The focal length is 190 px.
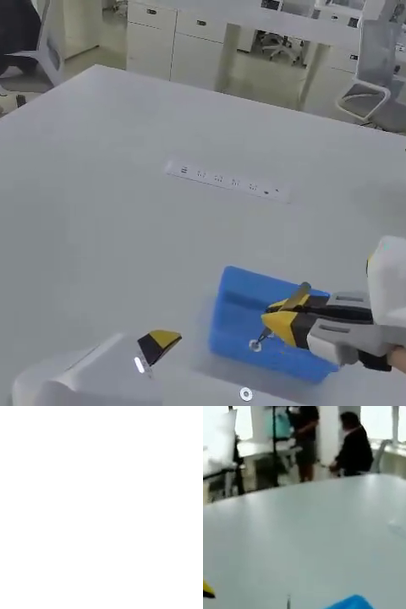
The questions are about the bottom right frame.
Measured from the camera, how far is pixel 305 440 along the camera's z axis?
229.7 cm

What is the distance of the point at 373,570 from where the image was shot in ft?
1.13

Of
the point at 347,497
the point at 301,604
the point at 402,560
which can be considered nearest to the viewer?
the point at 301,604

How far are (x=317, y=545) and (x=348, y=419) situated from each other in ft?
4.88

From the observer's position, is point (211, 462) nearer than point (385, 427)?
Yes

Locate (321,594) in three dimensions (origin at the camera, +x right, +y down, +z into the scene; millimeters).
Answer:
(30, 143, 294)

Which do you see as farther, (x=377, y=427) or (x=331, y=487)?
(x=377, y=427)

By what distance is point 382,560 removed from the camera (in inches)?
14.75

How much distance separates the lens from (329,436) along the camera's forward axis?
12.184 feet

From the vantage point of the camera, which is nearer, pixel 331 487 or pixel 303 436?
pixel 331 487

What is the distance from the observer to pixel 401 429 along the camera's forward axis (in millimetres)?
4517

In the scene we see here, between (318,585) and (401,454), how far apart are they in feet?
10.04

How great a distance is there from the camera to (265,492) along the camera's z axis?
75.0 centimetres

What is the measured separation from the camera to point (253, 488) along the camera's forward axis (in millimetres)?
2584

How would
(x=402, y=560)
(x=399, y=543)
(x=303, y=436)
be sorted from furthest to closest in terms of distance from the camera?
1. (x=303, y=436)
2. (x=399, y=543)
3. (x=402, y=560)

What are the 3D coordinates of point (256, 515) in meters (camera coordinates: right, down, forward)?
(-0.145, 0.021, 0.565)

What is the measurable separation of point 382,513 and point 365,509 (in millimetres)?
58

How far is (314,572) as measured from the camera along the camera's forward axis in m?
0.34

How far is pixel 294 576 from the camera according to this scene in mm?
333

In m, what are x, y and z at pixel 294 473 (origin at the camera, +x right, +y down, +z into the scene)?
(-0.122, -0.472, 2.565)

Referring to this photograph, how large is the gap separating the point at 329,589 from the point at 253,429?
4108mm

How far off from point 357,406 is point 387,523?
148.86 inches

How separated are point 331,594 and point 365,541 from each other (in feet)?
0.61
